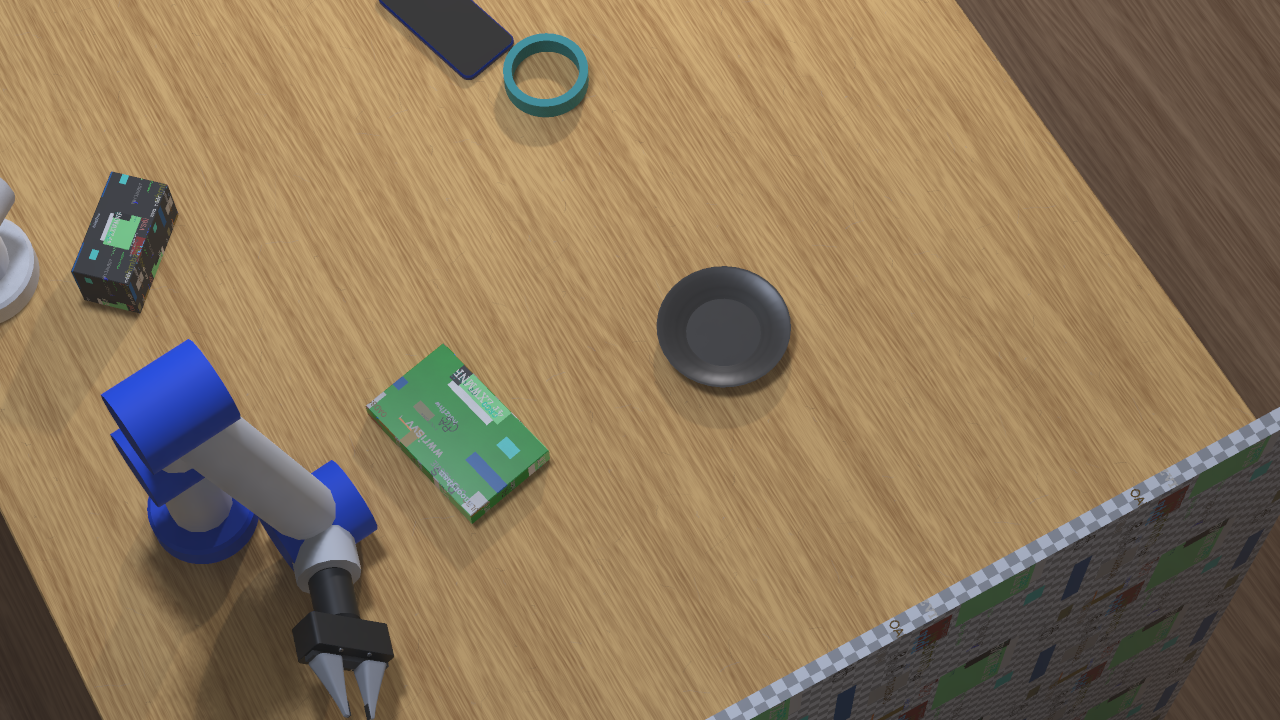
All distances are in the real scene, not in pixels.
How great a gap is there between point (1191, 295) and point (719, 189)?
1.174 metres

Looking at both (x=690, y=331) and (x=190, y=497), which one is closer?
(x=190, y=497)

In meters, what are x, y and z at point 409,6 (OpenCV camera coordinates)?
(-0.262, -0.402, 2.971)

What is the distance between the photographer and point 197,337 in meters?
2.808

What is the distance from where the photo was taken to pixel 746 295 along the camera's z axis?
281.0 centimetres

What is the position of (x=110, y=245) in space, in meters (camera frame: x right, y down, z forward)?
(-0.563, -0.122, 2.777)

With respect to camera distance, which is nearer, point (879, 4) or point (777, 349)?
point (777, 349)

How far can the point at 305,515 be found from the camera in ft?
8.440

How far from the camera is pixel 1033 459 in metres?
2.734

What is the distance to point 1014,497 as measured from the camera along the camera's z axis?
8.913 ft

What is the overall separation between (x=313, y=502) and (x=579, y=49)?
2.140ft

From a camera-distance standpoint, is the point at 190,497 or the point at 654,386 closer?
the point at 190,497

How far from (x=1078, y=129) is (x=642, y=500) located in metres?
1.452

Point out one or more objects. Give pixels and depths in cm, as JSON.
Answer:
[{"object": "box", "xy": [458, 433], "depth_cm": 273.0}]

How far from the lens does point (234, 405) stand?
2.324 meters

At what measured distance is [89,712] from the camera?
3560 millimetres

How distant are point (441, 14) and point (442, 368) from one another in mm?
450

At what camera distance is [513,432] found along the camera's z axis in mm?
2730
